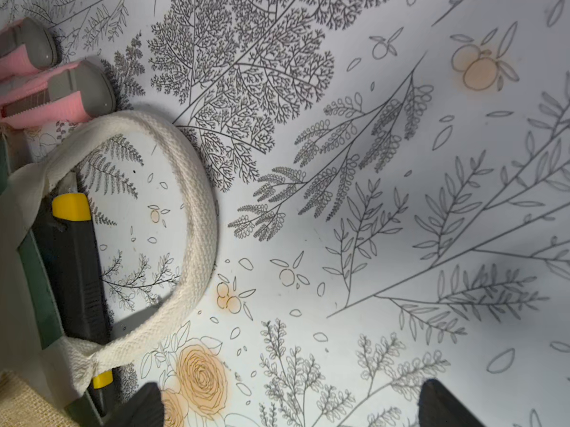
> tcp to the white strap handle near 89,358 along the approach axis, how far
[centimeters] A rough figure will do.
The white strap handle near 89,358 is 8 cm ahead.
> does the gripper need to shift left to line up with the white strap handle near 89,358
yes
